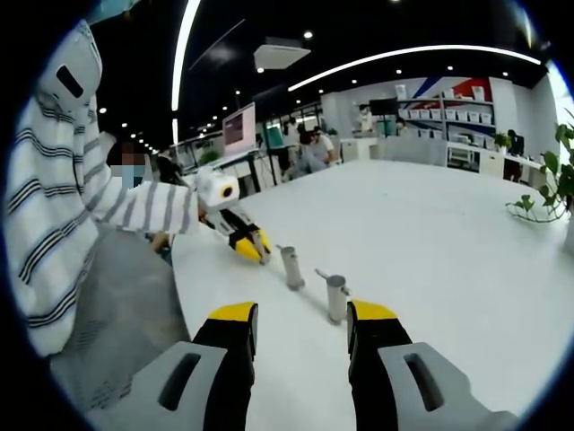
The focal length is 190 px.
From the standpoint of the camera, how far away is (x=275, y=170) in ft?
7.72

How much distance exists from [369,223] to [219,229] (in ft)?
1.01

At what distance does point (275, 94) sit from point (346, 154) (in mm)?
2005

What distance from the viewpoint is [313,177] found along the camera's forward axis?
34.79 inches

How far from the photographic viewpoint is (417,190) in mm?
525

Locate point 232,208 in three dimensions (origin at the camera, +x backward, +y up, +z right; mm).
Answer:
(-370, 21, -129)

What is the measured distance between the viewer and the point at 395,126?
11.801 feet

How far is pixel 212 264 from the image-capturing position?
354mm

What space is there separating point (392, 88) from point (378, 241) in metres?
5.63

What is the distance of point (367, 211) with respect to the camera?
1.493 ft

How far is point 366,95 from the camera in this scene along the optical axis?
438.1 cm

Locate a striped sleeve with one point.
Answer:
(134, 203)

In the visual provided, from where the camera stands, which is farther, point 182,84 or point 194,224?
point 182,84

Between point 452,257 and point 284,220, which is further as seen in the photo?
point 284,220

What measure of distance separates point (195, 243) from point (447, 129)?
5.38 m

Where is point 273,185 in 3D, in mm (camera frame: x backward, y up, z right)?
(-2353, 425, -292)

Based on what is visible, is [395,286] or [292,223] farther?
[292,223]

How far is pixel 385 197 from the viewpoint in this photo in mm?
519
